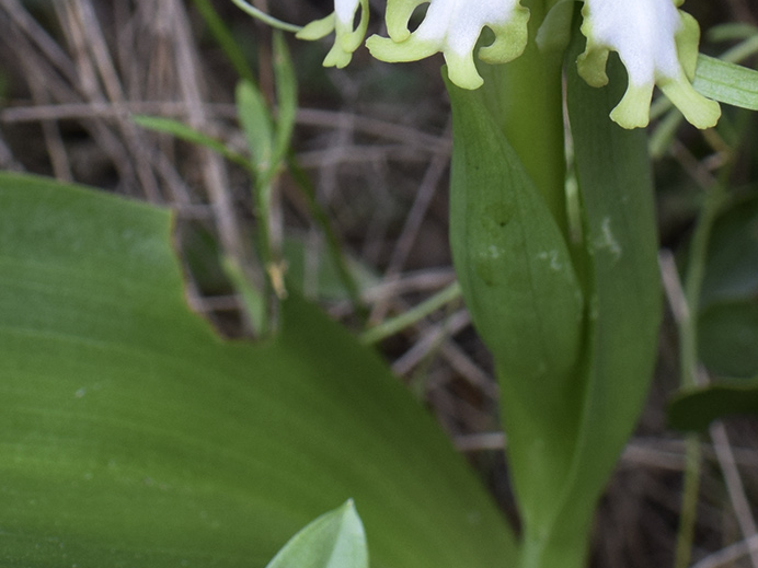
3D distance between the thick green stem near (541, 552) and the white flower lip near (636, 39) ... 12.3 cm
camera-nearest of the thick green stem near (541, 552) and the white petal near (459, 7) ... The white petal
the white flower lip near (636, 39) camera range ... 23.5 cm
